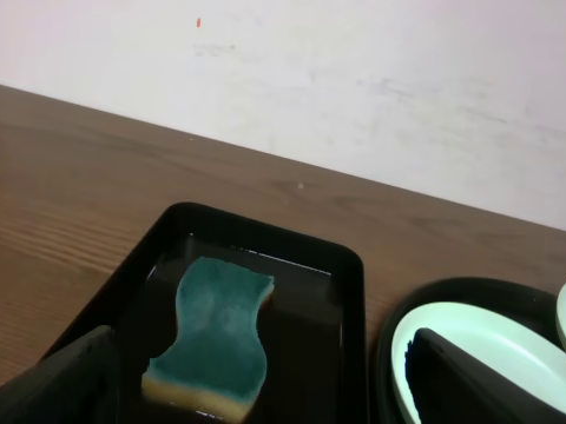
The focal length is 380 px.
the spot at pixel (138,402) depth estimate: 23.6 centimetres
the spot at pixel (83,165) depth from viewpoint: 45.8 centimetres
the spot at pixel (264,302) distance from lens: 31.2 centimetres
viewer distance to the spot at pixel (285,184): 54.0 centimetres
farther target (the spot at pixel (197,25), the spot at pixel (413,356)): The spot at pixel (197,25)
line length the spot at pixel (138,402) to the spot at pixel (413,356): 20.6 centimetres
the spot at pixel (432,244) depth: 49.7 centimetres
